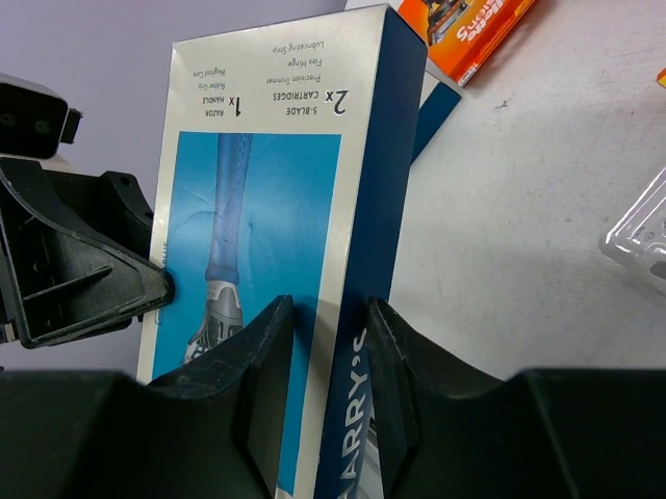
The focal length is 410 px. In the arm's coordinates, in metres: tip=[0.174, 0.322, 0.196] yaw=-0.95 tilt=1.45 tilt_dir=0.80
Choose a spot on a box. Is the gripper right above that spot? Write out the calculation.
Box: pixel (289, 124)
Spot straight below the gripper: (322, 299)
Error right in the picture ≈ 0.019 m, after correcting for the viewing angle (in raw pixels, the point is left of the landing spot)
Error up in the picture ≈ 0.055 m
Picture right, in the arm's axes = (cos(yaw), sin(yaw)) = (cos(-0.95), sin(-0.95)) = (0.582, -0.813)
Picture up, in the arm's axes = (-sin(yaw), cos(yaw)) = (0.813, 0.582)
Move = error right · picture right + error up · picture up = 0.019 · (0.582, -0.813) + 0.055 · (0.813, 0.582) = (0.056, 0.017) m
Target = tip + move = (0.174, 0.322) + (0.056, 0.017) = (0.230, 0.339) m
Distance to move = √(0.056² + 0.017²) = 0.059 m
Lined up (within 0.02 m)? 0.059 ≥ 0.02, so no
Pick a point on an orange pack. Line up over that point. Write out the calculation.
Orange pack: pixel (461, 30)
Spot straight below the gripper: (322, 299)
Error right in the picture ≈ -0.015 m, after correcting for the viewing angle (in raw pixels, the point is right of the landing spot)
Error up in the picture ≈ 0.321 m
Picture right, in the arm's axes = (cos(yaw), sin(yaw)) = (cos(-0.95), sin(-0.95)) = (0.582, -0.813)
Picture up, in the arm's axes = (-sin(yaw), cos(yaw)) = (0.813, 0.582)
Move = error right · picture right + error up · picture up = -0.015 · (0.582, -0.813) + 0.321 · (0.813, 0.582) = (0.252, 0.199) m
Target = tip + move = (0.174, 0.322) + (0.252, 0.199) = (0.426, 0.521) m
Distance to move = √(0.252² + 0.199²) = 0.321 m
Lined up before the move (within 0.02 m)? 0.321 ≥ 0.02, so no
